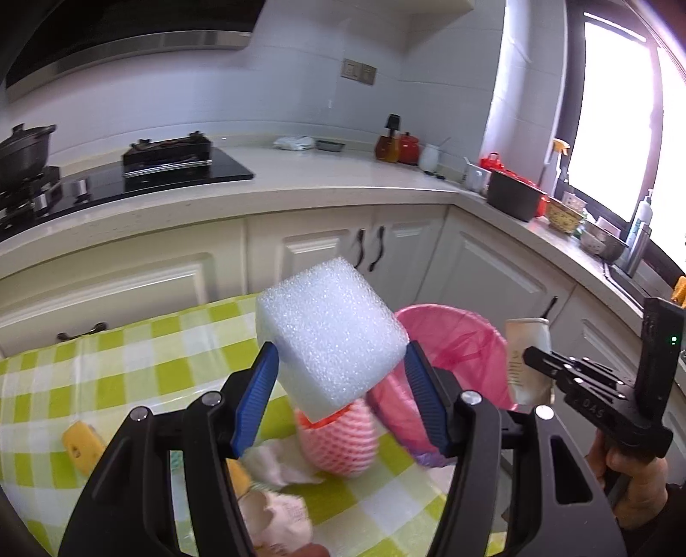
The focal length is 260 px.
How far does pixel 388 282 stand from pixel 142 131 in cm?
96.2

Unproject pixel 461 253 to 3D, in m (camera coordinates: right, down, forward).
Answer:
(0.366, -0.089, 0.754)

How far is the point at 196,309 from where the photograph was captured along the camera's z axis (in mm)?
424

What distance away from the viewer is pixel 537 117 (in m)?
0.77

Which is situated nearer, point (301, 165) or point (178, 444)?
point (178, 444)

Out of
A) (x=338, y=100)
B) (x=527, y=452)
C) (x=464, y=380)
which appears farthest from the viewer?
(x=338, y=100)

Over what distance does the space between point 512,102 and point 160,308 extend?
1.39m

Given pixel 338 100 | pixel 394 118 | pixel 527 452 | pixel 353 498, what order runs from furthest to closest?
pixel 338 100
pixel 394 118
pixel 353 498
pixel 527 452

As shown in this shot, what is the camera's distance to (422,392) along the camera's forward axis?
0.09 m

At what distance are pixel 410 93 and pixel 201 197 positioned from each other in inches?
43.19

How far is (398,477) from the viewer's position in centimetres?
25.4

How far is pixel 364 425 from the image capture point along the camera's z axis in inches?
9.61

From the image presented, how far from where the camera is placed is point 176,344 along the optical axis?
35.2cm

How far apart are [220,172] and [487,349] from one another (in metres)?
0.57

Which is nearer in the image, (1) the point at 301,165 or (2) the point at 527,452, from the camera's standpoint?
(2) the point at 527,452

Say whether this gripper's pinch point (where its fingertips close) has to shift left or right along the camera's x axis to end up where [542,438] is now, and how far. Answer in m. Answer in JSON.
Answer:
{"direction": "right", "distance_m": 0.056}

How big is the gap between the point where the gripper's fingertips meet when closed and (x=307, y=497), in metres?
0.23

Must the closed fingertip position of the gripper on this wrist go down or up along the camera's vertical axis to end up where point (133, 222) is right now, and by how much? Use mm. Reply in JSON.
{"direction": "up", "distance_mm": 120}

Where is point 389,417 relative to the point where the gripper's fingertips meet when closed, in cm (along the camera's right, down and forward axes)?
(6.1, 13.9, 17.3)

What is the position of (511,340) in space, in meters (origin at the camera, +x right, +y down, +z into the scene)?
(0.169, 0.058, 0.220)

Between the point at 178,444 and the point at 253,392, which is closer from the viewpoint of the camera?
the point at 178,444

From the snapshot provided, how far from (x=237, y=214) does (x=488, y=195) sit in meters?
0.66

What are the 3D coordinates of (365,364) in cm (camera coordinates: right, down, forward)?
(1.0, 3.6, 11.2)

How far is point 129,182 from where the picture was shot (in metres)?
0.35

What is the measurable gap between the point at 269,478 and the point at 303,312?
0.685ft

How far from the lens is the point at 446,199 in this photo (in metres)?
0.68

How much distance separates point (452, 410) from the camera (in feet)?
0.23
